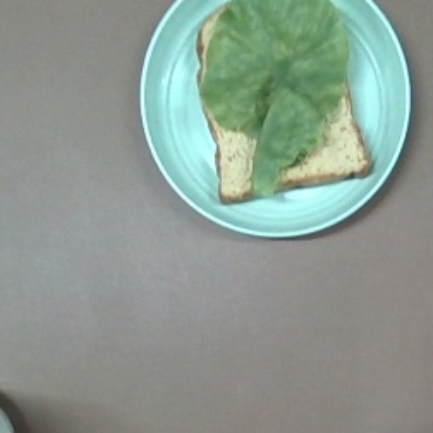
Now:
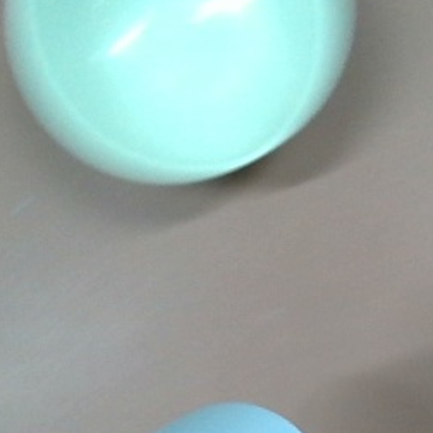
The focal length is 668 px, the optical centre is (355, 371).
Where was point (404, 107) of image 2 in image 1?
out of view
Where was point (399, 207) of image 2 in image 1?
out of view
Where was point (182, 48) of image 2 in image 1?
out of view
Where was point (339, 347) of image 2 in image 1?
out of view
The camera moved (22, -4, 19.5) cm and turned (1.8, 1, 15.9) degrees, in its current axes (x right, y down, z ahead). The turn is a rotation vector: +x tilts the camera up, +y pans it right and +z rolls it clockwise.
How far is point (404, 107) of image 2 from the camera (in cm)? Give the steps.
Same point in image 1: out of view, so can't triangulate
Depth by eye: about 33.3 cm
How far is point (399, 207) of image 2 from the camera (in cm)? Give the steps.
Same point in image 1: out of view, so can't triangulate
Depth by eye: about 33.8 cm
